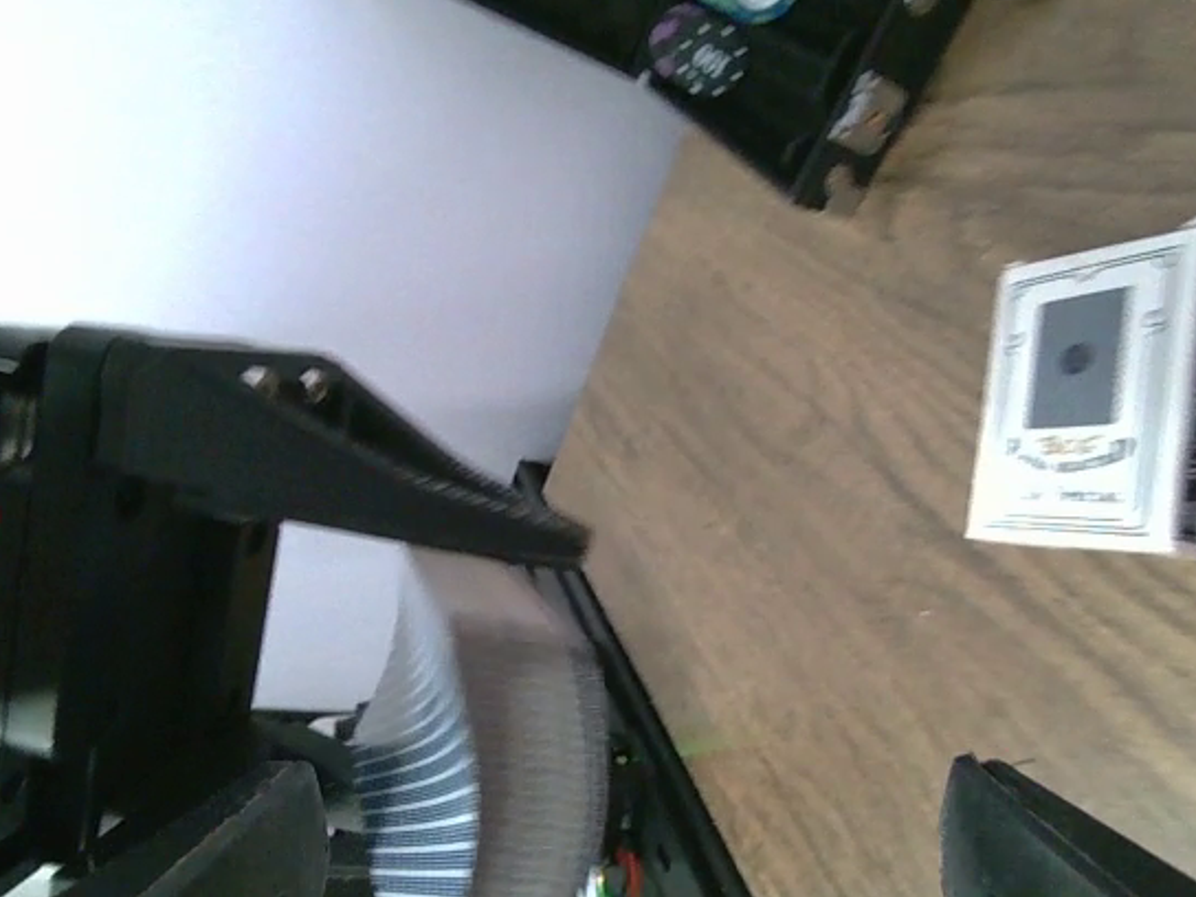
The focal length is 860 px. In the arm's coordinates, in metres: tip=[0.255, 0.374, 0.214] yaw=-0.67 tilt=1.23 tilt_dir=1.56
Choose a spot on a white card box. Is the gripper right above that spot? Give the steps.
White card box: pixel (1095, 392)
Where the gripper would land: right of the image
Gap right in the image ≈ -0.031 m
Gap up in the image ≈ 0.122 m
Image right, in the arm's axes = (cos(yaw), sin(yaw)) = (cos(-0.67), sin(-0.67)) = (0.784, -0.621)
Image up, in the arm's axes = (-sin(yaw), cos(yaw)) = (0.621, 0.784)
Move = gap right × image right + gap up × image up = -0.031 × (0.784, -0.621) + 0.122 × (0.621, 0.784) = (0.051, 0.115) m
New position = tip + move = (0.255, 0.374) + (0.051, 0.115) = (0.306, 0.489) m
Length of the move = √(0.051² + 0.115²) = 0.126 m
Lined up (within 0.02 m)? 0.126 ≥ 0.02, so no
